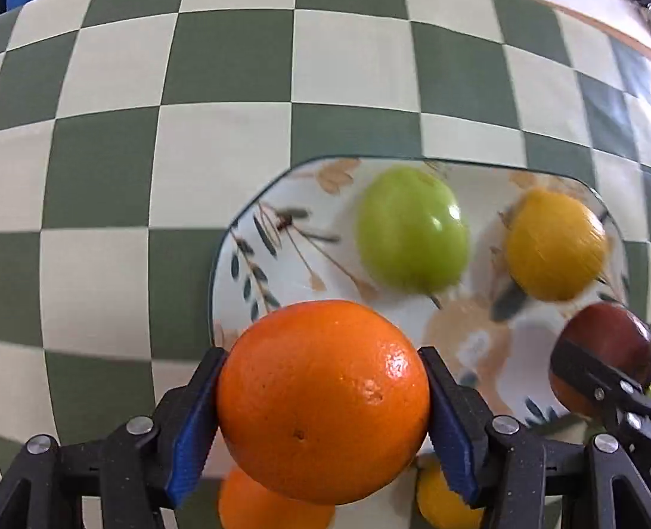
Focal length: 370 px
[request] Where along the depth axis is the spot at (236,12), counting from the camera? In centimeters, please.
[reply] roughly 19.0 cm
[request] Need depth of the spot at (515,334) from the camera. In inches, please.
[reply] roughly 8.0 in
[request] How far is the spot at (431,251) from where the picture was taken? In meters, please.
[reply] roughly 0.148 m
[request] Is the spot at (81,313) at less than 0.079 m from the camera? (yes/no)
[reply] no
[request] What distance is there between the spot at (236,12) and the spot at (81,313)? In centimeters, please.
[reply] roughly 21.0 cm
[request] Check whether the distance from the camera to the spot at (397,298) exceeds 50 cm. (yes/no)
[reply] no
